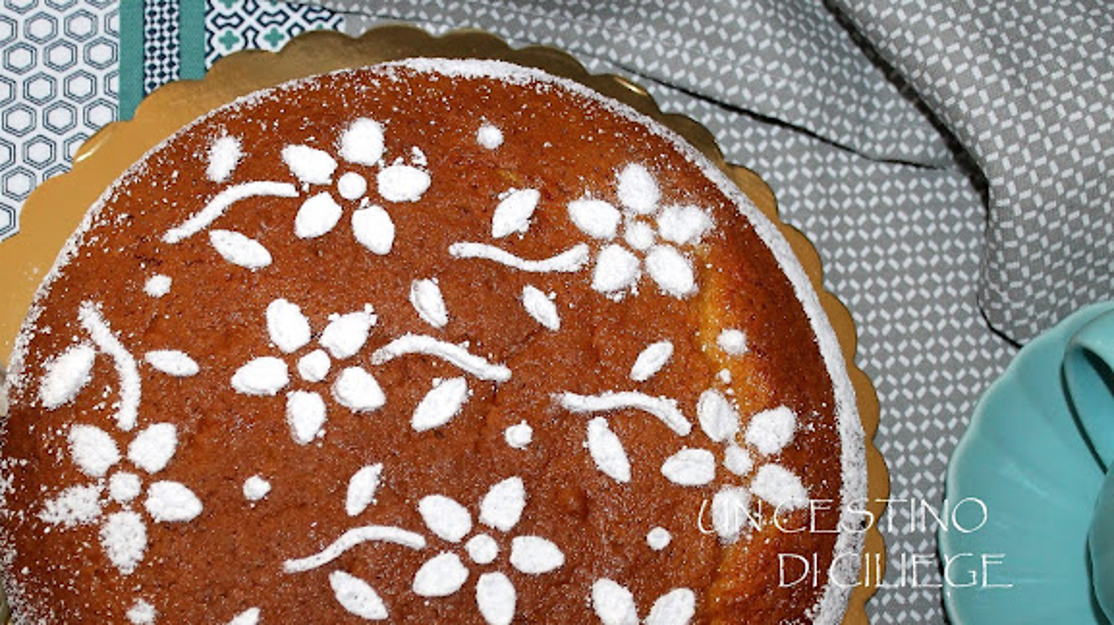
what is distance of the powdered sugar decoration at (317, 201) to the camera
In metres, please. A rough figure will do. approximately 0.52 m
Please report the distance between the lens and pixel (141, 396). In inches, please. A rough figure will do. approximately 20 in
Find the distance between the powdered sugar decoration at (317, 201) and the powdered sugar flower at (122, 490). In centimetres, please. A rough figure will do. approximately 10 cm
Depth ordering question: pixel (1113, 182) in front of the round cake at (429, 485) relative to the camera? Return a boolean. false
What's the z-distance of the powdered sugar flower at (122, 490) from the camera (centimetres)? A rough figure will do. approximately 51 cm
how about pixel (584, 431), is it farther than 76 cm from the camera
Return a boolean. false
